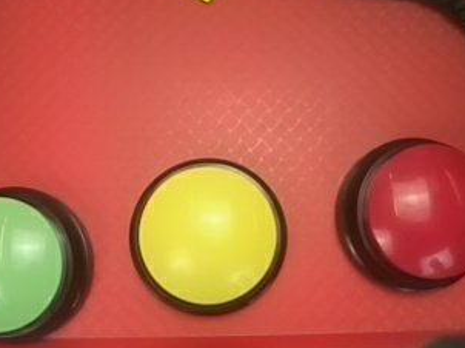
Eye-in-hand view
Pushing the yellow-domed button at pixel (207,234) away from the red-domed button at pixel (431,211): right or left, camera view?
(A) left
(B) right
(A) left
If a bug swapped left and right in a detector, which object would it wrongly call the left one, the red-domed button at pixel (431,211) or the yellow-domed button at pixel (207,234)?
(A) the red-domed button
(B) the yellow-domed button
(A) the red-domed button
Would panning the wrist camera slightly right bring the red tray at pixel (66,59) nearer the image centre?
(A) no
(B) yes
(A) no
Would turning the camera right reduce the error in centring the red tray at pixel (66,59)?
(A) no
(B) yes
(A) no
